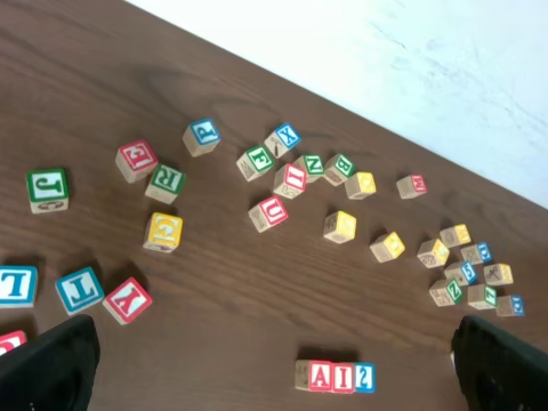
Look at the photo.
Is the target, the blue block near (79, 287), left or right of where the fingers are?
Left.

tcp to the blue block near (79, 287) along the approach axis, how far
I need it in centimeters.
Around 18.1 cm.

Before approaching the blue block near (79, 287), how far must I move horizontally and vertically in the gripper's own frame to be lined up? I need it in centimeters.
16.5 cm to the left, then 12.9 cm down.

